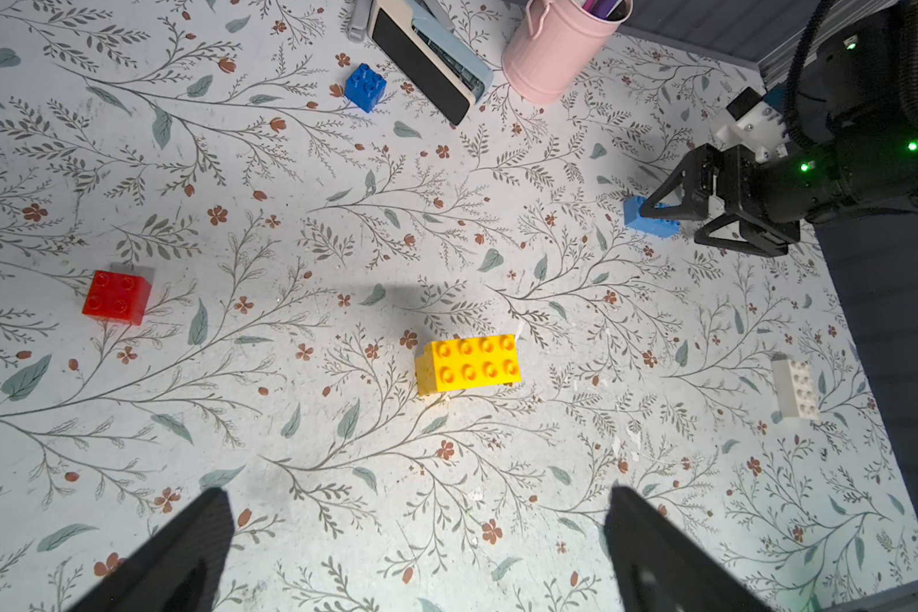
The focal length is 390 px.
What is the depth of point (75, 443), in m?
0.271
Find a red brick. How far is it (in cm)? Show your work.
Pixel: (118, 298)
Opposite edges: (113, 321), (121, 273)
Apparent span = sqrt((121 - 113)**2 + (321 - 273)**2) = 49 px
Physical span ~ 3.3 cm
Distance from the camera = focal length * physical span / apparent span = 390 * 3.3 / 49 = 26.3 cm
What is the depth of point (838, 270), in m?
0.598
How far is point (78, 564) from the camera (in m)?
0.254
